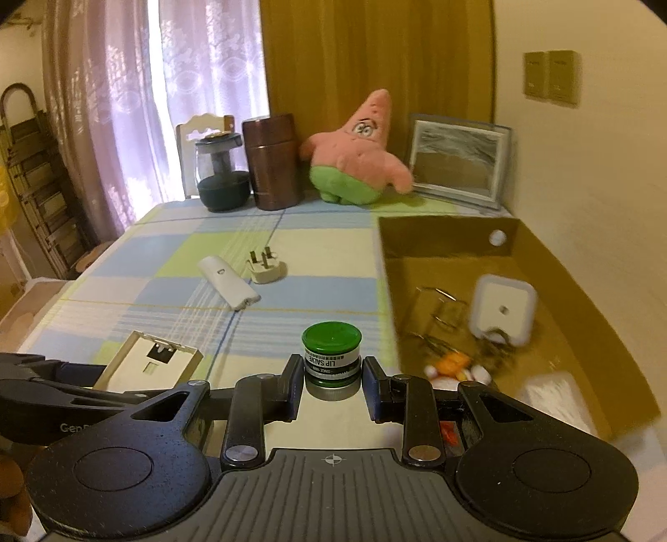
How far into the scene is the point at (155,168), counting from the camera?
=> 58.8 inches
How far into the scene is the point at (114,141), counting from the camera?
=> 54.5 inches
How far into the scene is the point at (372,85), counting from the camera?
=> 22.0 inches
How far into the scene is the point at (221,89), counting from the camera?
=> 49.2 inches
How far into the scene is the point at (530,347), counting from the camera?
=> 11.1 inches
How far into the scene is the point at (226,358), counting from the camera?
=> 12.4 inches
